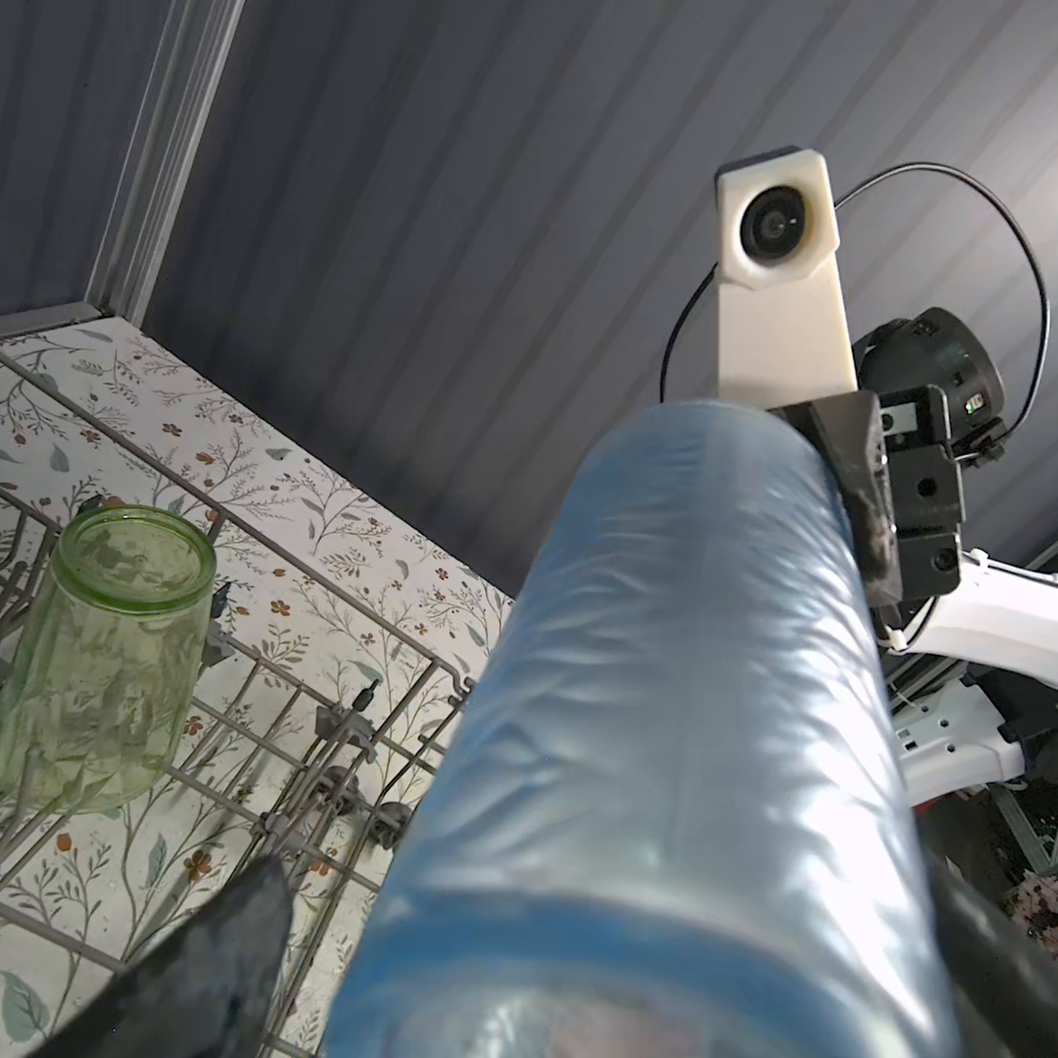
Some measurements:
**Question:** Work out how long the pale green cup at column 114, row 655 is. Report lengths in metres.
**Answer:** 0.152 m.

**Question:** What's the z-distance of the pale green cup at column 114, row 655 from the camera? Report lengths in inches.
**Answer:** 10.5 in.

